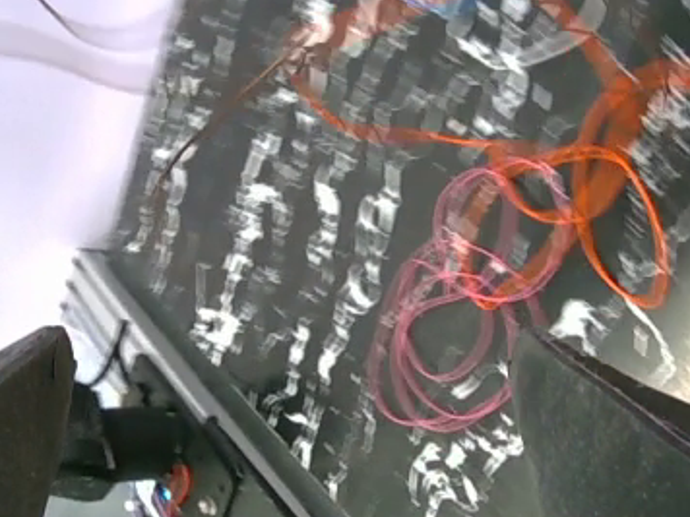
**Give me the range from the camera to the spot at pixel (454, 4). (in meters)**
0.474 m.

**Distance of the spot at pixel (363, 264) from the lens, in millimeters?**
513 mm.

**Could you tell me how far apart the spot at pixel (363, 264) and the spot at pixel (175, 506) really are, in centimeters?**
29.6 cm.

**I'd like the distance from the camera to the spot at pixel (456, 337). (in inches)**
17.7 in.

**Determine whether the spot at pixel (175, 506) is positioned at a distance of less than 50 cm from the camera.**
Nope.

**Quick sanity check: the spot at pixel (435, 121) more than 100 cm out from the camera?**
Nope.

